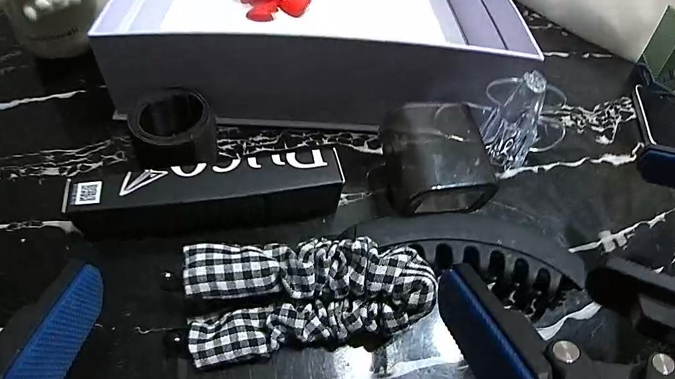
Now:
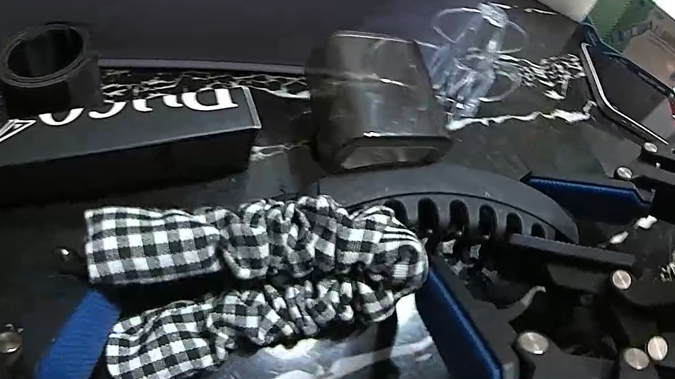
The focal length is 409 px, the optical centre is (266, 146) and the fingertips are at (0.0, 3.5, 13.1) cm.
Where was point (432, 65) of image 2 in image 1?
[487, 123]
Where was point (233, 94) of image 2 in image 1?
[324, 153]
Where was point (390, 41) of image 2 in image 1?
[449, 107]
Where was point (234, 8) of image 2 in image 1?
[323, 82]
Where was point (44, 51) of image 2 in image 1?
[168, 112]
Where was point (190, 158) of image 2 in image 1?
[289, 204]
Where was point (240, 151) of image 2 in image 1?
[330, 198]
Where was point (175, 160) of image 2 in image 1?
[277, 205]
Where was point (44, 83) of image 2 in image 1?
[174, 142]
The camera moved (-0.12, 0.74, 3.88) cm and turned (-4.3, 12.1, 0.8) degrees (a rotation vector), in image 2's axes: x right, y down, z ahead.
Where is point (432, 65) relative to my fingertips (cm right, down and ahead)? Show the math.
Match in image 1: (487, 123)
Lens distortion: too large to triangulate
Depth by eye ≈ 15.4 cm
Right of the camera ≈ 6.8 cm
Down from the camera ≈ -3.3 cm
From the fingertips = (right, down, depth) - fingertips = (6.8, -3.3, 15.4) - (0.0, 3.5, 13.1) = (6.8, -6.8, 2.3) cm
Would closing now pinch that exact spot? no
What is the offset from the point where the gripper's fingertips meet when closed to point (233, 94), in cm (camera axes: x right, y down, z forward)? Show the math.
Match in image 1: (324, 153)
Lens distortion: small
Corrected for the turn = (324, 153) rotated by (4.3, -12.1, -0.8) degrees = (237, 122)
Shift in y = 122 - 94 = 28 px
Pixels from centre = 122 - 146 = -24 px
Depth = (focal length × move down - pixels from centre × move ahead) / shift = (409 × 0.74 - (-24) × 3.88) / 28 = (302.66 - (-93.12)) / 28 = 395.78 / 28 = 14.1 cm
Right of the camera = (x - centre x) × depth / focal length = (233 - 266) × 14.1 / 409 = -1.1 cm
Down from the camera = (y - centre y) × depth / focal length = (94 - 146) × 14.1 / 409 = -1.8 cm
From the fingertips = (right, down, depth) - fingertips = (-1.1, -1.8, 14.1) - (0.0, 3.5, 13.1) = (-1.1, -5.3, 1.0) cm
Would closing now pinch that exact spot? no
